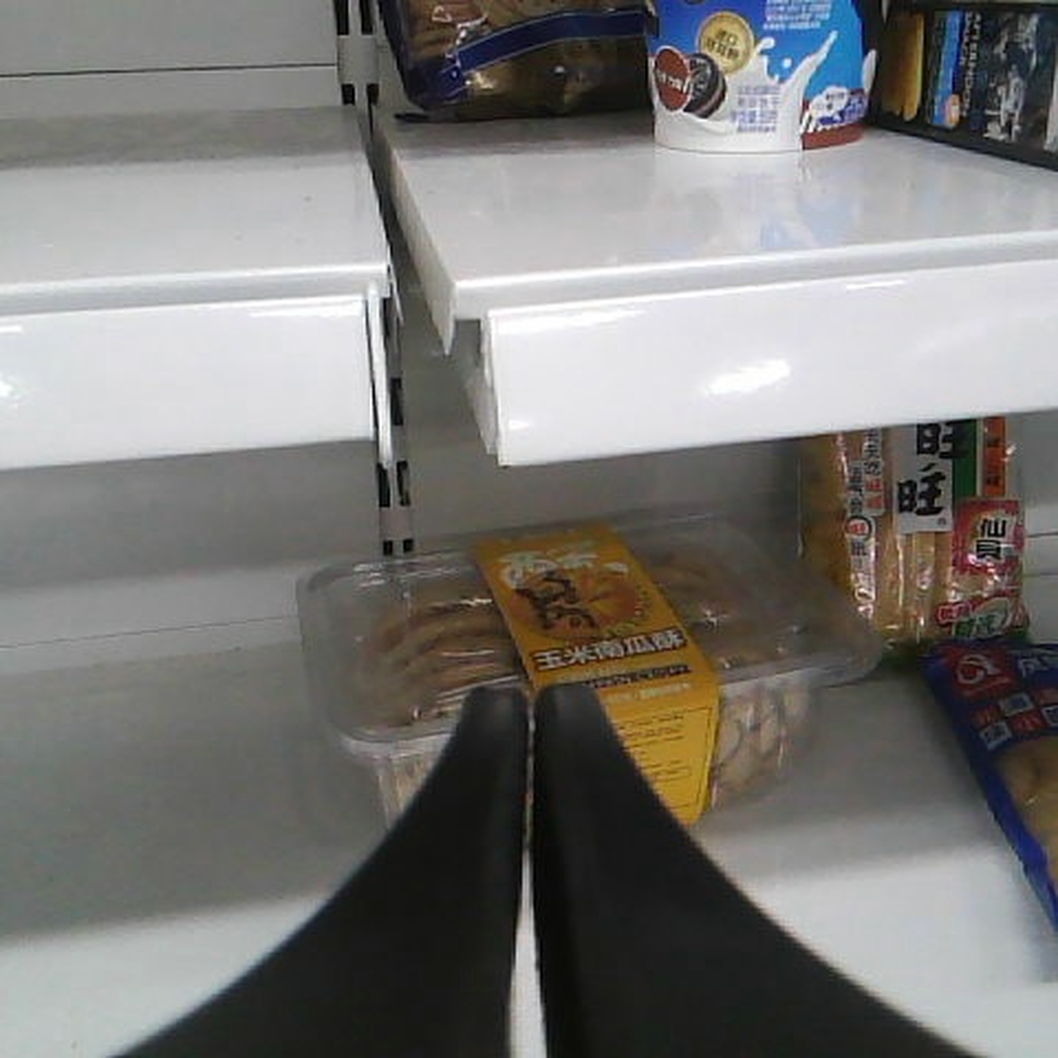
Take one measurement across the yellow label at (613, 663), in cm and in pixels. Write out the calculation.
Real size ~ 15.2 cm
Opposite edges: (525, 537), (706, 795)
Size in the image = sqrt((706 - 525)**2 + (795 - 537)**2) = 315 px
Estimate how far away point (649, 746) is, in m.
0.443
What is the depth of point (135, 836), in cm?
49.8
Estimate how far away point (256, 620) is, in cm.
63.2
